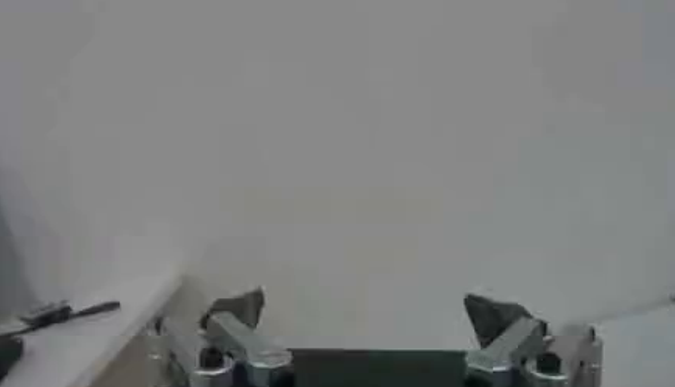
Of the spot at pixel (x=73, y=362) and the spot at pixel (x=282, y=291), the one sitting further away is the spot at pixel (x=282, y=291).
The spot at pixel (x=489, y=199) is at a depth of 65 cm.
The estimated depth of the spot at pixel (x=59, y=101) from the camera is 66 cm.
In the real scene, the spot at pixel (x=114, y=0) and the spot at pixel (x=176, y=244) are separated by 32 cm, point to point.
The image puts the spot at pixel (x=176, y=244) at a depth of 69 cm.
